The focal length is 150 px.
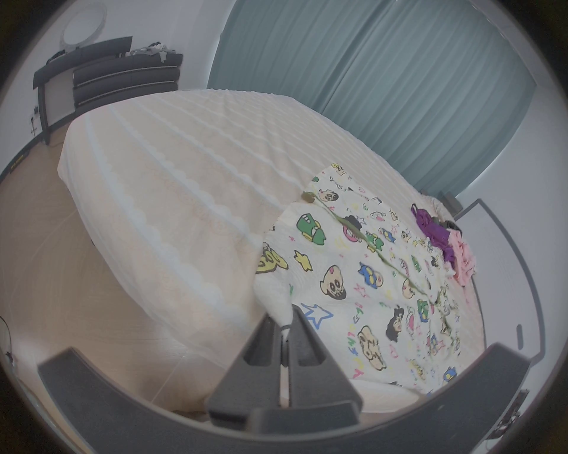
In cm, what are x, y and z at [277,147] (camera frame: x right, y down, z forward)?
(-1.5, -18.9, 34.2)

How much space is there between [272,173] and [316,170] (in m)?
0.136

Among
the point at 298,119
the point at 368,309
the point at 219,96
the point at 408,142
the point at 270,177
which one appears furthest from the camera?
the point at 408,142

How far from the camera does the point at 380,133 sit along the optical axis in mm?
1162

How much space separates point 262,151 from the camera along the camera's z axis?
0.996 feet

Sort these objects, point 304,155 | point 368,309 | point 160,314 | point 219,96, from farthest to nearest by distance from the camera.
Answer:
point 219,96 > point 304,155 > point 368,309 > point 160,314

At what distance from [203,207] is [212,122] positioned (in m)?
0.276

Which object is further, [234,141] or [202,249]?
[234,141]

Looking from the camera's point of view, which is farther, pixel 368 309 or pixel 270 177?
pixel 270 177

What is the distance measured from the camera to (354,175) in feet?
1.508

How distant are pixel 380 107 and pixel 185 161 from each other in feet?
5.378

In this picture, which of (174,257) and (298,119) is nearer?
(174,257)

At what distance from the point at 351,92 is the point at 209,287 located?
5.640ft

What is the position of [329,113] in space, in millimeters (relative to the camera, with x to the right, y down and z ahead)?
(446, -1097, 1245)

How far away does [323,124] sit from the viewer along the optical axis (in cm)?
78.4

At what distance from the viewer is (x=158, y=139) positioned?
203 millimetres

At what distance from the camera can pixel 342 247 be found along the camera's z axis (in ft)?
0.681

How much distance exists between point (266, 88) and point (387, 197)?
1682mm

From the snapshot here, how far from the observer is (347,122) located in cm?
123.4

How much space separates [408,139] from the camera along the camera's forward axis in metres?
1.073

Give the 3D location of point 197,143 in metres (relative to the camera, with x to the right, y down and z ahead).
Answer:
(-0.156, -0.152, 0.236)

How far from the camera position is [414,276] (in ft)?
0.876

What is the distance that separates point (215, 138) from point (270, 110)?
420 millimetres
